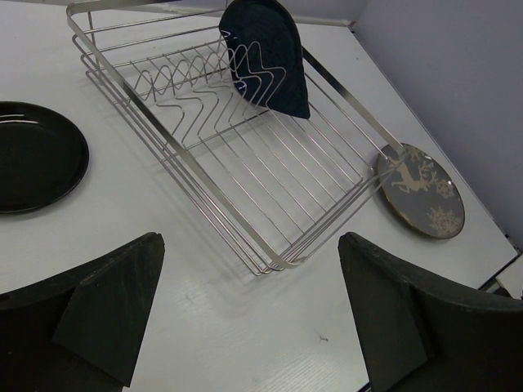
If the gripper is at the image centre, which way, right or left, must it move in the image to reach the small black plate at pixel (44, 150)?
left
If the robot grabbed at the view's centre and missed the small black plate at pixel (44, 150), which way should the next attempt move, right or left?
left
